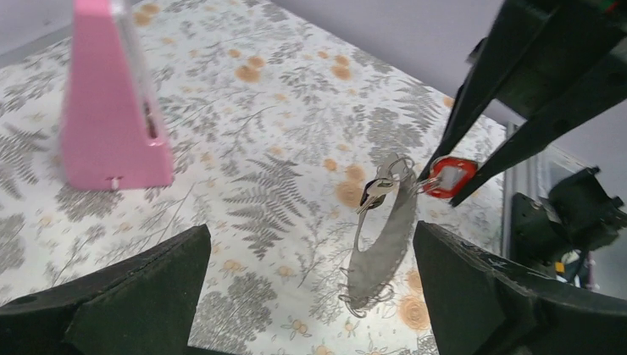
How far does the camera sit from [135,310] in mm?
88

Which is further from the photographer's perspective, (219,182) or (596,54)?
(219,182)

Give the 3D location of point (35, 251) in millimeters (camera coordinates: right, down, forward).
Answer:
(-265, 70, 344)

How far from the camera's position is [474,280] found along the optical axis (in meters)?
0.092

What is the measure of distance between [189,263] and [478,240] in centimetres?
49.9

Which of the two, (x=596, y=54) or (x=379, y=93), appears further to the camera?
(x=379, y=93)

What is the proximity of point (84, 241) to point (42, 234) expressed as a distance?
0.038m

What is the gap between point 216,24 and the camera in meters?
0.658

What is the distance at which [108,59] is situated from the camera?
303mm

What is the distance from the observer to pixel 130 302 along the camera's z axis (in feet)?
0.281

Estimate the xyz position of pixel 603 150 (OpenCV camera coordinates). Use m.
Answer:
(0.590, -0.055, 0.728)

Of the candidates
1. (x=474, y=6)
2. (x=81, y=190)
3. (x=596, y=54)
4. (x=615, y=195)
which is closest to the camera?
(x=596, y=54)

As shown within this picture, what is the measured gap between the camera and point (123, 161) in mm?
381

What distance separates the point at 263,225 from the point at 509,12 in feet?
1.104

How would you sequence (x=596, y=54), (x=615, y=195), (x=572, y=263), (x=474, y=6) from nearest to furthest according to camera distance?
(x=596, y=54) < (x=615, y=195) < (x=572, y=263) < (x=474, y=6)

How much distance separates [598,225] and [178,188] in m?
0.508

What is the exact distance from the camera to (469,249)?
0.353 feet

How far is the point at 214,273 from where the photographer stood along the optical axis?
0.384 metres

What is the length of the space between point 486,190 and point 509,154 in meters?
0.444

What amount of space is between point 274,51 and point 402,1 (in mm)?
264

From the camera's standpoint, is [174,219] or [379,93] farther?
[379,93]

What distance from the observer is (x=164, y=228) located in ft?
1.302

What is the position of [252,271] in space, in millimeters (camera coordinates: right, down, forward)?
(-66, 103, 397)
